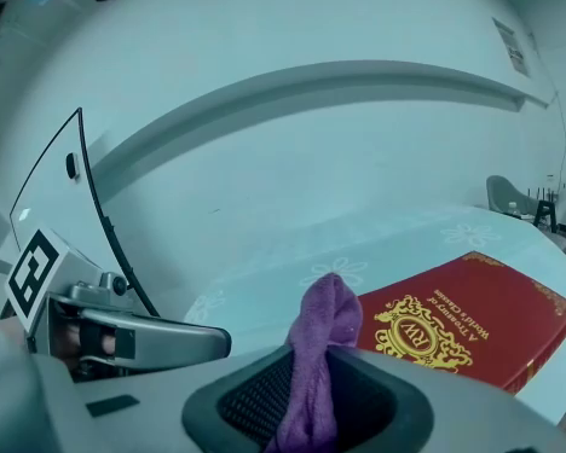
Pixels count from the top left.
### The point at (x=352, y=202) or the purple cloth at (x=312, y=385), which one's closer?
I'd say the purple cloth at (x=312, y=385).

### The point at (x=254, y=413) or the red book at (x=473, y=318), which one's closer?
I'd say the point at (x=254, y=413).

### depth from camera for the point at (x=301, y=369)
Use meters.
Approximately 0.081 meters.

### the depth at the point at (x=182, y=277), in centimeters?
Around 99.5 centimeters.

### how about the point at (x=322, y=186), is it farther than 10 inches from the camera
Yep.

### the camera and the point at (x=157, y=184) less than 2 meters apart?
Yep.

